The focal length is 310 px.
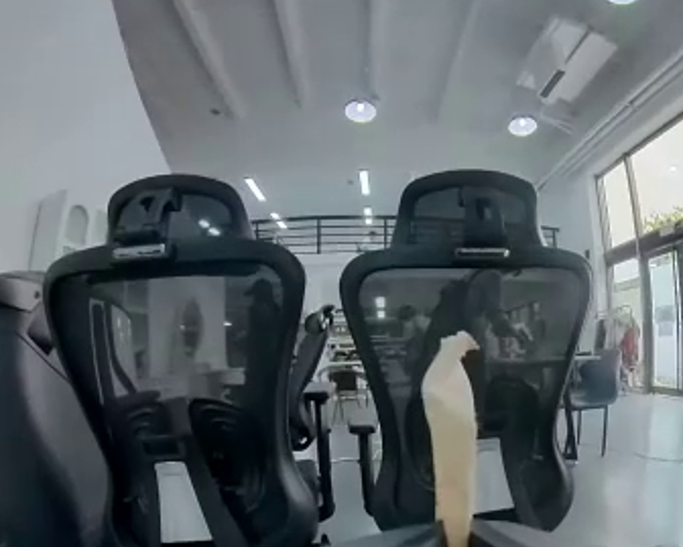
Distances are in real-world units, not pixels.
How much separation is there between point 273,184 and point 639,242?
6603 mm

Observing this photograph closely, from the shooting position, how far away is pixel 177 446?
0.51 m

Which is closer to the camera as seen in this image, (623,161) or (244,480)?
(244,480)

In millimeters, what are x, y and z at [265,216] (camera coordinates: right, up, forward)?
(-1488, 1121, 6464)

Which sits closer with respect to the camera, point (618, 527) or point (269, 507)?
point (269, 507)

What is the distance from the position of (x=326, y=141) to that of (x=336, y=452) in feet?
18.08

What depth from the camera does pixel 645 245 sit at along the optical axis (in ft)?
11.29

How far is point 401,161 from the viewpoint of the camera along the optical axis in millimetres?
6137

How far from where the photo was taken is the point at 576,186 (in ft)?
16.78

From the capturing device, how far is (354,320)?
0.60m

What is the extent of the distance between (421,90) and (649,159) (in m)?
4.13

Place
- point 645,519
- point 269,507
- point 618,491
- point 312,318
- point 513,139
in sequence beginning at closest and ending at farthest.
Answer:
point 269,507 < point 645,519 < point 618,491 < point 312,318 < point 513,139

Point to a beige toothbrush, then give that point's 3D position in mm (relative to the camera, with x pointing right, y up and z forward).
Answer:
[452,499], at (30, -68, 72)

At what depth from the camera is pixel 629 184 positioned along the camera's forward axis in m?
3.85

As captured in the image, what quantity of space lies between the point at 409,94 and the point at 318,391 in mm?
6297

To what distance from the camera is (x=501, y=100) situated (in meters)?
5.06

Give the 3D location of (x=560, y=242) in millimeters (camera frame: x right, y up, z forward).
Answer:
(4435, 916, 5513)

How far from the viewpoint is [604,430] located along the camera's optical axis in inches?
56.07
